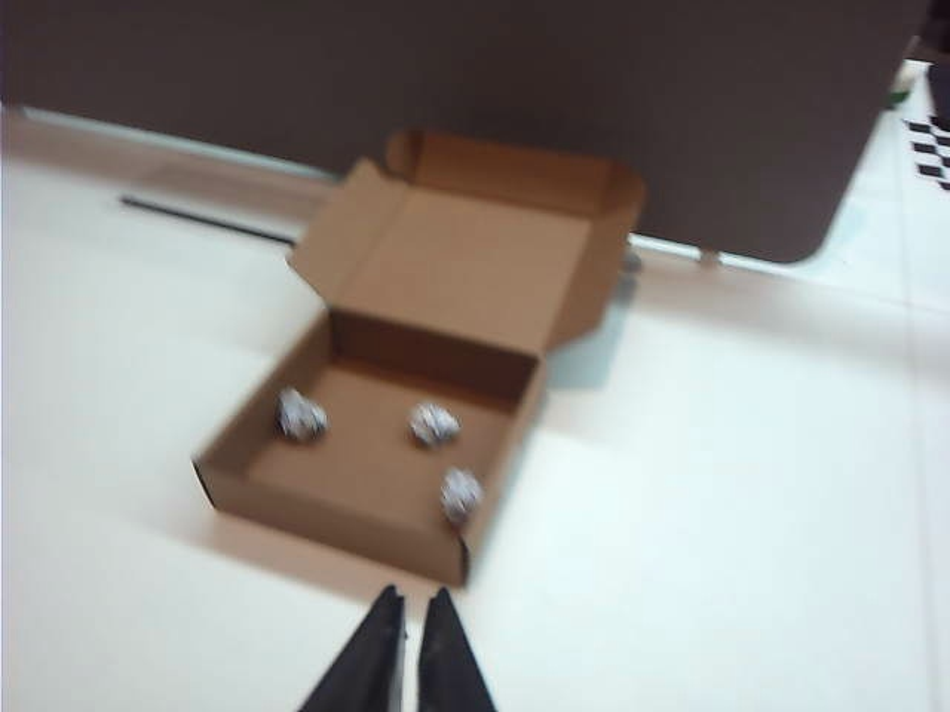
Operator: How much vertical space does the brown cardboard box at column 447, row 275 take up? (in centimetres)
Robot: 11.5
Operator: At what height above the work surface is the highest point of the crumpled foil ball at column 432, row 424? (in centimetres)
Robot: 2.6
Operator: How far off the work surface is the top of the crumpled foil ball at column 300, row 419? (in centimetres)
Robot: 3.3
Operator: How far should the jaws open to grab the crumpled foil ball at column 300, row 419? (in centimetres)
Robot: 4.5
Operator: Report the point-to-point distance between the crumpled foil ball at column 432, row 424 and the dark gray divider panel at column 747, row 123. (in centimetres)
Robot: 39.3
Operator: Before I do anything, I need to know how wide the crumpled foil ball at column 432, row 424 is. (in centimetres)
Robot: 3.9
